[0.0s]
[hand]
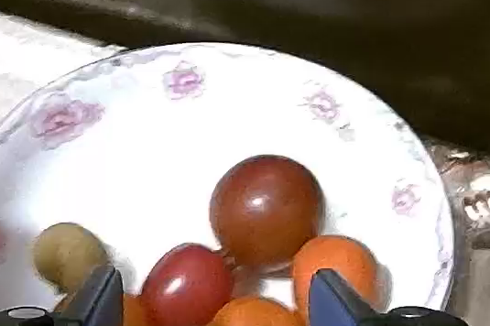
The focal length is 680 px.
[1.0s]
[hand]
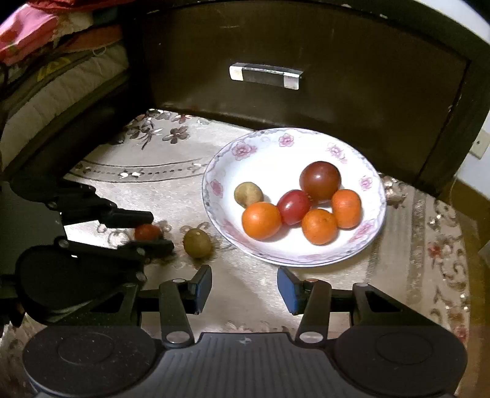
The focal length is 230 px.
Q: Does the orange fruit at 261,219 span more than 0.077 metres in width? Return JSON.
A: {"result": false}
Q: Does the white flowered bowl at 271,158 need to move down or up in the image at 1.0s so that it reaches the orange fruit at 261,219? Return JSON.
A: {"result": "down"}
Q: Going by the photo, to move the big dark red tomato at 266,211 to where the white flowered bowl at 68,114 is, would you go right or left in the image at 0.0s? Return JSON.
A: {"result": "left"}
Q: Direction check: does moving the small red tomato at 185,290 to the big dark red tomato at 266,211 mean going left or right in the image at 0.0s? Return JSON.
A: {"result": "right"}
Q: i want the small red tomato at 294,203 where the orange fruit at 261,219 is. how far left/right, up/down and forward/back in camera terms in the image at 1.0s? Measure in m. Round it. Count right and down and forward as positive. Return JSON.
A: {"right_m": -0.03, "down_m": 0.01, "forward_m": -0.01}
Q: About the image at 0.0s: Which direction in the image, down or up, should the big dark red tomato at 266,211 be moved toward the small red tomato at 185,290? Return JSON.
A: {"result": "down"}
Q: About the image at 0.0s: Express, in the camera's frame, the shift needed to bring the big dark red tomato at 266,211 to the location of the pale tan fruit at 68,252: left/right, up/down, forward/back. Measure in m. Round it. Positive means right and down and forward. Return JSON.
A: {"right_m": -0.07, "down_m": 0.01, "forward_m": 0.00}
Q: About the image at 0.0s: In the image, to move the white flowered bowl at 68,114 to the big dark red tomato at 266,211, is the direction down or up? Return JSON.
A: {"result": "down"}
